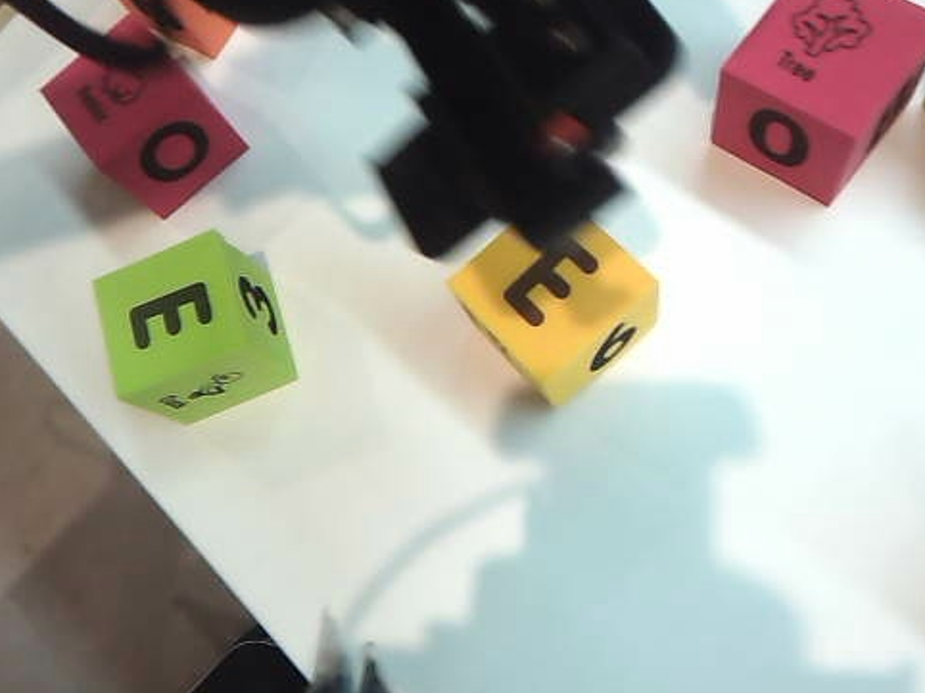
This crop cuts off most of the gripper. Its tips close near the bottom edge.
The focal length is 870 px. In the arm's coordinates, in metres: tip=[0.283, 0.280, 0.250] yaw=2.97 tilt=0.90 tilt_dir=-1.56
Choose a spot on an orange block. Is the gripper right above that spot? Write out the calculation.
Orange block: pixel (166, 8)
Where the gripper would land: (558, 657)
Offset right in the image ≈ -0.160 m
Offset up in the image ≈ 0.261 m
Image right, in the arm's axes = (cos(yaw), sin(yaw)) = (cos(2.97), sin(2.97)) = (-0.985, 0.171)
Image up, in the arm's axes = (-sin(yaw), cos(yaw)) = (-0.171, -0.985)
Move = offset right · image right + offset up · image up = -0.160 · (-0.985, 0.171) + 0.261 · (-0.171, -0.985) = (0.113, -0.284) m
Goal = tip + move = (0.283, 0.280) + (0.113, -0.284) = (0.396, -0.004) m
Distance to move = √(0.113² + (-0.284)²) = 0.306 m
Lined up (within 0.02 m)? 0.306 ≥ 0.02, so no
